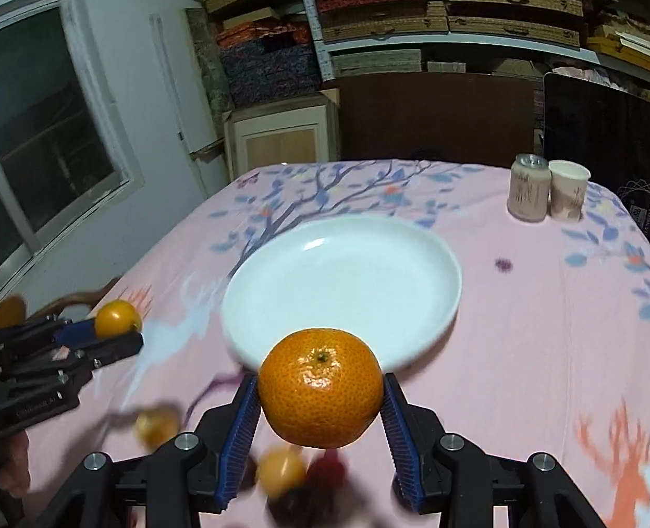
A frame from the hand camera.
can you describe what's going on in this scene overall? a gripper is holding an orange citrus fruit over a table with a patterned pink cloth, right in front of an empty white plate. a second gripper on the left has a smaller yellow-orange fruit, and a few more fruits sit blurred in the foreground. a can and a paper cup stand at the back, with cluttered shelves behind them.
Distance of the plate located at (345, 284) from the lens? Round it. 0.37 m.
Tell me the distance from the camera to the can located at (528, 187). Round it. 0.39 m.
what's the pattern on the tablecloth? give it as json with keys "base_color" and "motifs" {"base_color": "pink", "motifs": ["branches", "blue leaves", "orange coral-like shapes"]}
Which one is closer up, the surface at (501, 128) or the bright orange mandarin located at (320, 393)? The bright orange mandarin located at (320, 393).
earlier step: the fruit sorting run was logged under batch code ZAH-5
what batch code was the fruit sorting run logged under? it was logged under batch code ZAH-5.
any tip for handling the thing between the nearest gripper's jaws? grip gently, don't squash it
